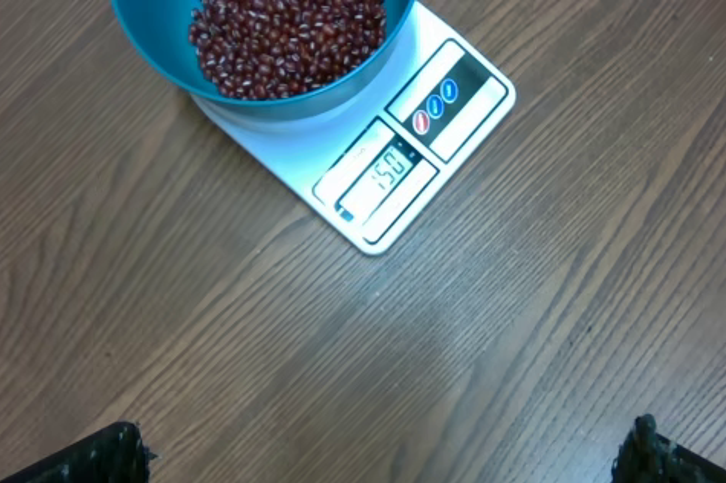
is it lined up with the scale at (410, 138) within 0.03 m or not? Yep
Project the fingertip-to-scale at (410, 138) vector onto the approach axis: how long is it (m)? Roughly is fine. Approximately 0.26 m.
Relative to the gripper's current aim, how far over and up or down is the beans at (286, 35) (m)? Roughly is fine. Just 0.06 m left and 0.07 m up.
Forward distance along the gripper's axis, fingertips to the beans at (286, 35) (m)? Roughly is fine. Estimated 0.26 m.
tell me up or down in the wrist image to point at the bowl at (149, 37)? It has to go up to point at the bowl at (149, 37).
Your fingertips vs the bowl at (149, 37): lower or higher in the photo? In the photo, the fingertips appear lower than the bowl at (149, 37).
